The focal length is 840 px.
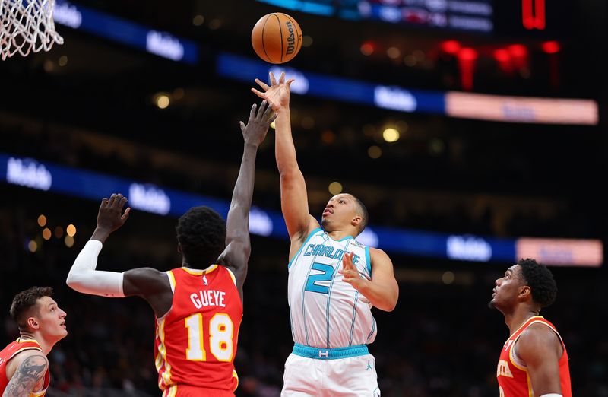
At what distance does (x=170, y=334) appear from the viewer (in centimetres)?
428

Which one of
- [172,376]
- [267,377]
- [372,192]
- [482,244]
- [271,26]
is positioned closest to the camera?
[172,376]

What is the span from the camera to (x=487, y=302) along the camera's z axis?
2403cm

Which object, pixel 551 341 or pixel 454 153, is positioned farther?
pixel 454 153

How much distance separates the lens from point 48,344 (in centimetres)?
511

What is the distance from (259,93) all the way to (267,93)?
0.50 feet

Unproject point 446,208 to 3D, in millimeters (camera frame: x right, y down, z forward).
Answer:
(4862, 350, 28531)

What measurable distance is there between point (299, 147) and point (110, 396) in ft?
45.0

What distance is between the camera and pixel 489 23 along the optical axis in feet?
86.3

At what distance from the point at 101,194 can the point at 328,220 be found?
12.7m

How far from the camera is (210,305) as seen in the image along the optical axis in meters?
4.36

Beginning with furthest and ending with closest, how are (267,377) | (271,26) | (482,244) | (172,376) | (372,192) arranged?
(372,192) → (482,244) → (267,377) → (271,26) → (172,376)

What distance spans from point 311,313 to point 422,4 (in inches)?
886

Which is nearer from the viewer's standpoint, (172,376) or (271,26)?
(172,376)

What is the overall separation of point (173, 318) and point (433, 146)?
25.3 meters

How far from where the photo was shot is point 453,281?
28922 mm

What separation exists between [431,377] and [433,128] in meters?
11.9

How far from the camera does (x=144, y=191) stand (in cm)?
1869

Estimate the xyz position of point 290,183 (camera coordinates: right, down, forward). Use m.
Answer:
(-0.09, -0.10, 5.71)

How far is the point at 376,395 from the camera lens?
5250 millimetres

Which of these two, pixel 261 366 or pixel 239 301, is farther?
pixel 261 366

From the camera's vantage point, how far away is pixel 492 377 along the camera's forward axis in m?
20.8

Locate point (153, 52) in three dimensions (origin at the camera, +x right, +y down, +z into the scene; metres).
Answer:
(-3.62, -3.49, 20.06)
